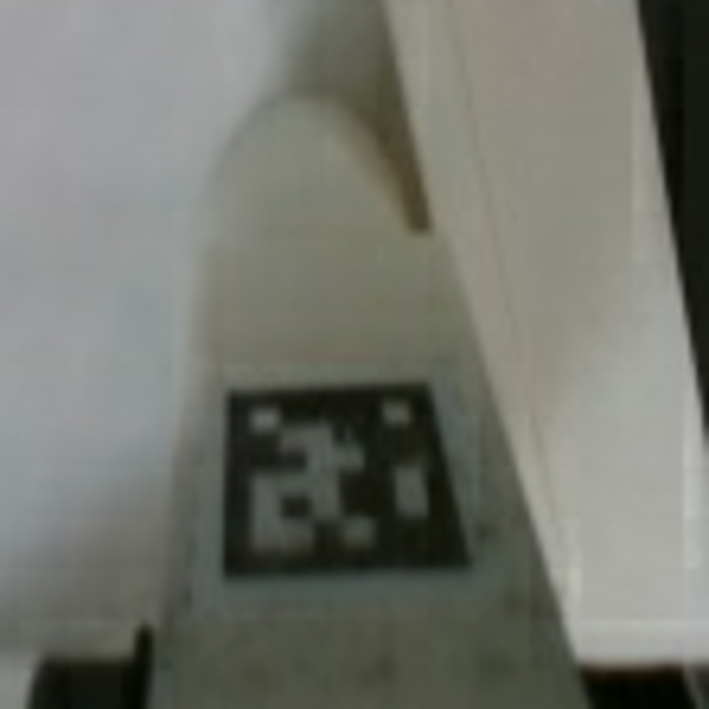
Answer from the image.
How far is pixel (565, 475) from where the picture was taken?
Around 5.4 inches.
quick q: the leg seen at (507, 54) farther from cam than pixel (9, 641)?
No.
Work out how far pixel (699, 162) is from the camera's viewpoint.
Around 6.1 inches.
